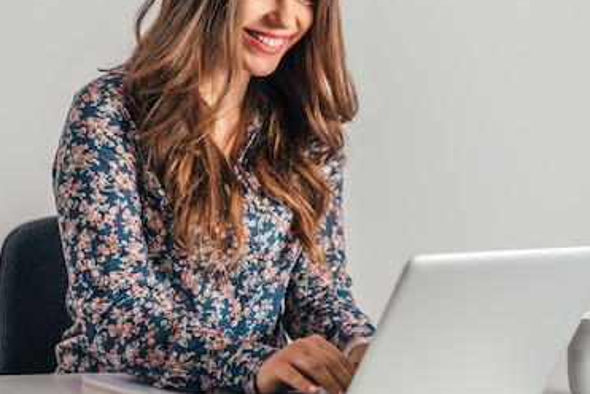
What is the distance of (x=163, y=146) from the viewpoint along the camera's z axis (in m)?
1.99

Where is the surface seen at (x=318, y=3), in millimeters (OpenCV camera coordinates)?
(42, -344, 2140)

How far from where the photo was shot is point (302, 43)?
7.20 ft

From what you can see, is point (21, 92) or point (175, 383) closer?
point (175, 383)

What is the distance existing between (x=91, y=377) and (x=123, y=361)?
50mm

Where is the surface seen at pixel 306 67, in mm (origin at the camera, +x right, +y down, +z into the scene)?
(20, -237, 2203)

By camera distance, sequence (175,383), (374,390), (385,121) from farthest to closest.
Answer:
(385,121)
(175,383)
(374,390)

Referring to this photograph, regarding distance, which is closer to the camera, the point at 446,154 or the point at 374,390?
the point at 374,390

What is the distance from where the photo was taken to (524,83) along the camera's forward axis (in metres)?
3.36

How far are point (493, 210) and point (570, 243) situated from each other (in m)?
0.23

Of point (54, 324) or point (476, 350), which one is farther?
point (54, 324)

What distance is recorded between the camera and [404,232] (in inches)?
129

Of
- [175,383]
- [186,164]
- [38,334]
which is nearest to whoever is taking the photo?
[175,383]

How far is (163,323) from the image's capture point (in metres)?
1.73

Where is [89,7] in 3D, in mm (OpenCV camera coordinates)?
(-500, -463, 2943)

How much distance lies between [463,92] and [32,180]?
1189mm

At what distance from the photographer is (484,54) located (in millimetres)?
3322

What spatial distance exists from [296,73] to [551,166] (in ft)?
4.57

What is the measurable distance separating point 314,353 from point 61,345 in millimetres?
649

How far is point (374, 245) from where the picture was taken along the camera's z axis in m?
3.25

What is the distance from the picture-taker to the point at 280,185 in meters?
2.15

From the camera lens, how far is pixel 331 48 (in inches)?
85.6

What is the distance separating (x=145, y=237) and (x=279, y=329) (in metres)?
0.32
